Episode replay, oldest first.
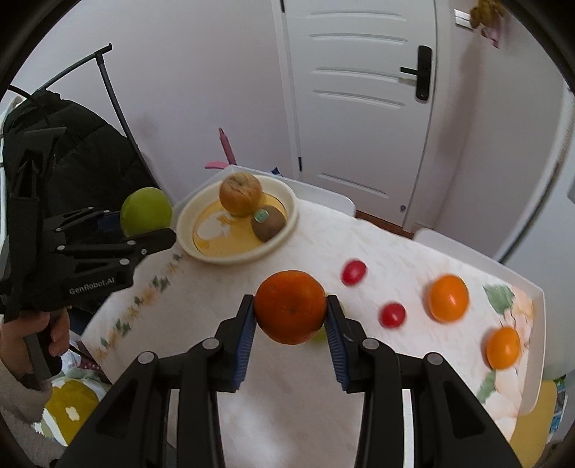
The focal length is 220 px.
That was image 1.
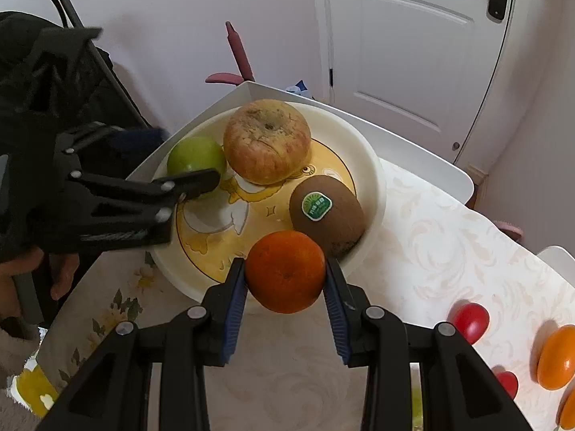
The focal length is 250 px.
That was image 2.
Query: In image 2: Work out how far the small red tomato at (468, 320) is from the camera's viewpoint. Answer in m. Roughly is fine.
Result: About 0.12 m.
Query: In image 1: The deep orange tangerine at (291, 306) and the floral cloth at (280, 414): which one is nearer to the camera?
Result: the deep orange tangerine
